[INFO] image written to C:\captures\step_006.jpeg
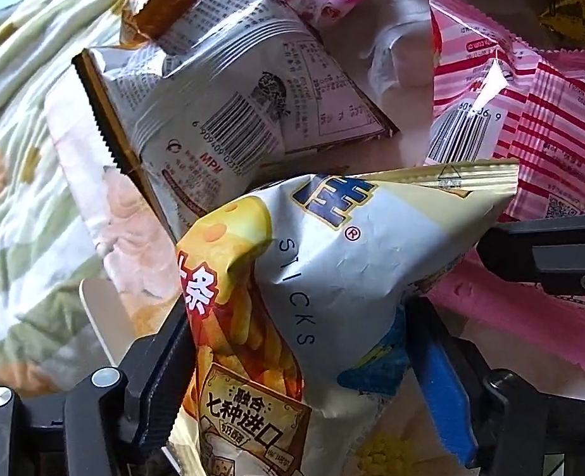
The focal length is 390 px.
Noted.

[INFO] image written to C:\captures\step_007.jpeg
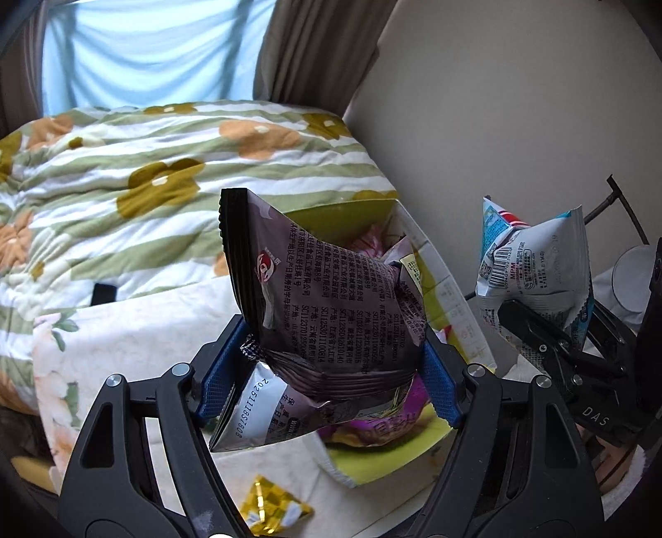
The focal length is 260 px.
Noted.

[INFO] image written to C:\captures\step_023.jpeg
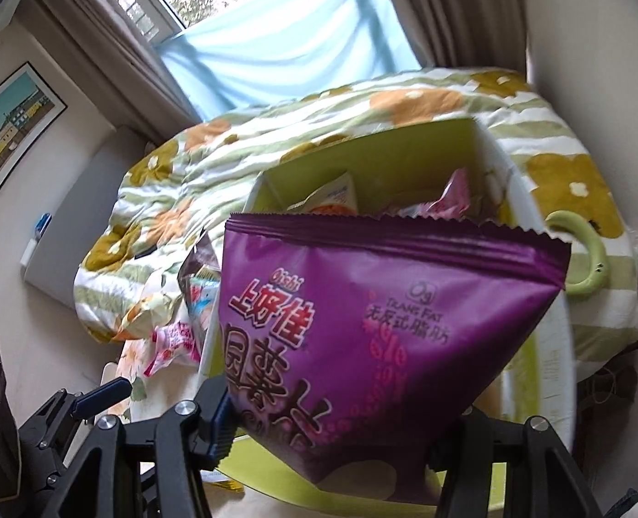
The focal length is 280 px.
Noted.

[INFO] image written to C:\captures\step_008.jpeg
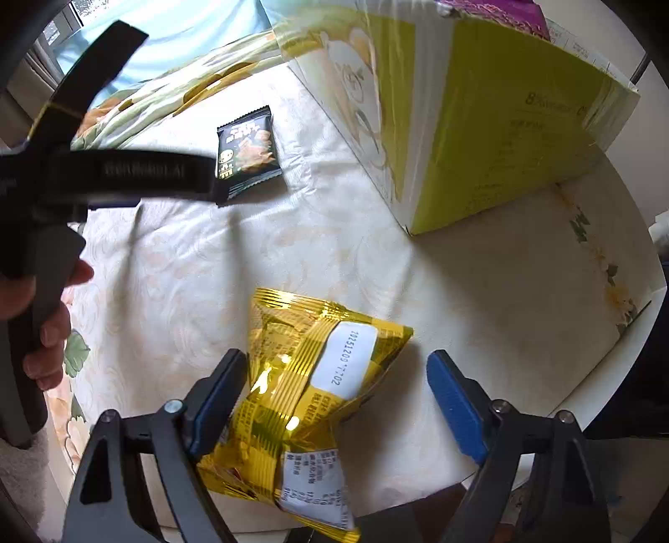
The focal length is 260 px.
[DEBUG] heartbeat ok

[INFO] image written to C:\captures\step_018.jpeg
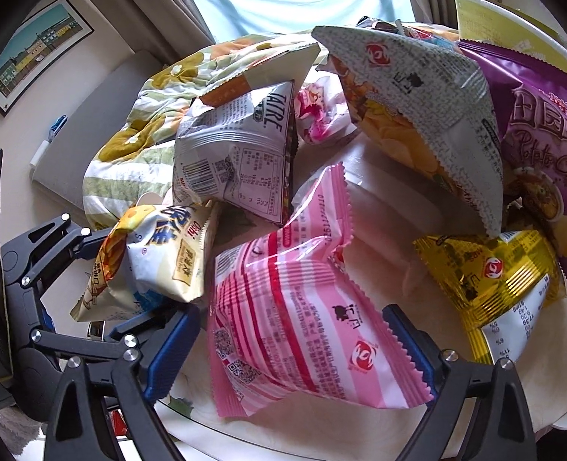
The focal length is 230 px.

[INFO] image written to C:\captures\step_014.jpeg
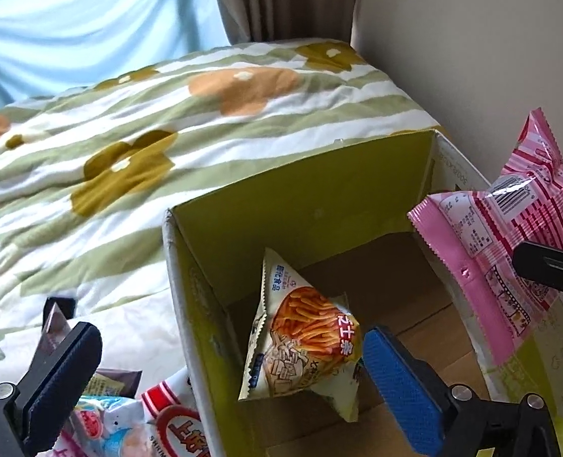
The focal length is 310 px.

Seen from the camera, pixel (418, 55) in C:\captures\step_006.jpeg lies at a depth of 16.6 cm.
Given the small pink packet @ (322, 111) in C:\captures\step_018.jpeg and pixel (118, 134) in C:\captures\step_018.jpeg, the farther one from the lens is pixel (118, 134) in C:\captures\step_018.jpeg.
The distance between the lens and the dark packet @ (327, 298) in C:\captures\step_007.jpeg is 8.0 cm.
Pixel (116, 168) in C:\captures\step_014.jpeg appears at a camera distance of 63.5 cm.
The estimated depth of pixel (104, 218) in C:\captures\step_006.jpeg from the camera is 21.9 cm.
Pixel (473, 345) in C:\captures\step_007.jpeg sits 30.3 cm from the camera.
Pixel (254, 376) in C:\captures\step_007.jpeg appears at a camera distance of 8.4 cm.
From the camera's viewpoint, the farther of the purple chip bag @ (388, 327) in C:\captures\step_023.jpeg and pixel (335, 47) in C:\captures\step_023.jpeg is pixel (335, 47) in C:\captures\step_023.jpeg.
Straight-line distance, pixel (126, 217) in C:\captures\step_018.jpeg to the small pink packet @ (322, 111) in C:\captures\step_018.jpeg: 17.3 cm.
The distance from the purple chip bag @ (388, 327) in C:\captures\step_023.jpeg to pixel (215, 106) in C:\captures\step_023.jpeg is 180.2 cm.
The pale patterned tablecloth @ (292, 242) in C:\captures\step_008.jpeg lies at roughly 16.1 cm from the camera.
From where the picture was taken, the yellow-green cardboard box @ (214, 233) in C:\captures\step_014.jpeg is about 23.4 cm away.
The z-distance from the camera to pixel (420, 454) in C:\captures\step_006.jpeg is 13.6 cm.
